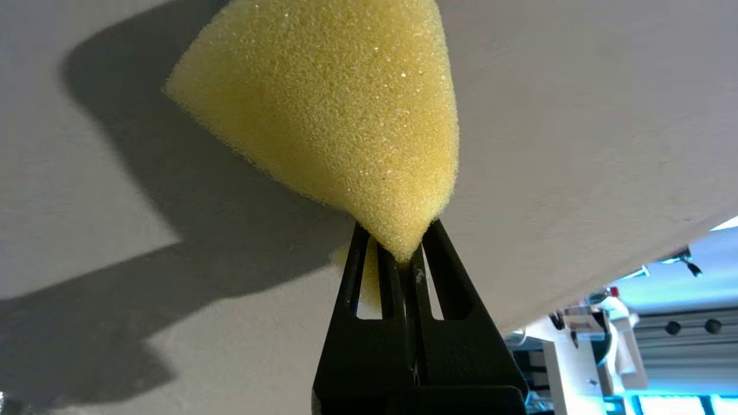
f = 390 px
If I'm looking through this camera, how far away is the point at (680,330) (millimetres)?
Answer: Approx. 3523 millimetres
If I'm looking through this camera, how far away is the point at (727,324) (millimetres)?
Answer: Approx. 3338 millimetres
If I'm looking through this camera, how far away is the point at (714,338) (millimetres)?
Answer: Approx. 3371 millimetres
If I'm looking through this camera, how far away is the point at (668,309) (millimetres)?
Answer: Approx. 3600 millimetres
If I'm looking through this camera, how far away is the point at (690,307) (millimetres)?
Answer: Approx. 3505 millimetres
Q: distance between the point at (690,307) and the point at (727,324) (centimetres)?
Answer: Approx. 26.5 centimetres
